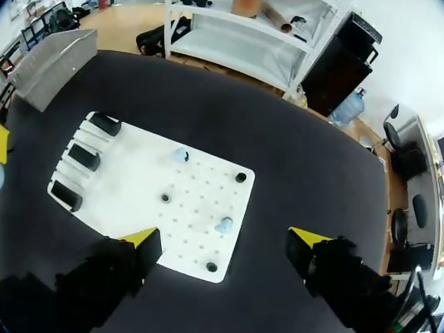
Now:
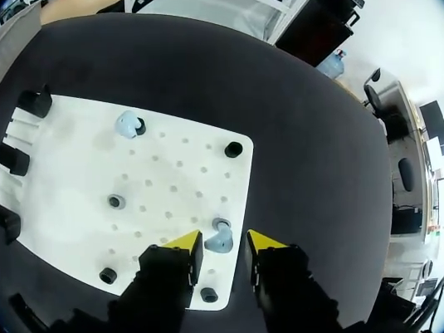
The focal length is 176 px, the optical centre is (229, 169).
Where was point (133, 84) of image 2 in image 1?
[180, 126]
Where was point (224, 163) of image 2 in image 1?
[234, 185]
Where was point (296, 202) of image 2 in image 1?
[283, 217]
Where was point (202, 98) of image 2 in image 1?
[226, 142]
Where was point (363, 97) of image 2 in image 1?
[383, 135]
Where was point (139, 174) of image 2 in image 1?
[182, 185]
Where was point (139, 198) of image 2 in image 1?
[180, 199]
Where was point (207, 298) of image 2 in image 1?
[209, 268]
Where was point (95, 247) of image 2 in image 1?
[143, 225]
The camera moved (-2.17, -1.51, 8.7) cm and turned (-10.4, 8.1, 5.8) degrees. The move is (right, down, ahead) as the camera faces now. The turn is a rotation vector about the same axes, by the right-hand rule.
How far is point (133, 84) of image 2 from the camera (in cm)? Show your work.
In image 1: (180, 126)
Lens distortion: too large to triangulate
Depth ≈ 13.9 cm
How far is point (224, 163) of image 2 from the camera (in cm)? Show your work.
In image 1: (234, 185)
Lens distortion: small
Corrected for the turn = (234, 185) rotated by (10.4, -8.1, -5.8) degrees = (209, 154)
Shift in x = 209 − 224 = -15 px
Pixels from centre = 209 − 229 = -20 px
Depth = (focal length × move right − pixels from centre × move ahead) ÷ shift = (176 × (-2.17) − (-20) × 8.7) ÷ (-15) = (-381.92 − (-174)) ÷ (-15) = -207.92 ÷ (-15) = 13.9 cm
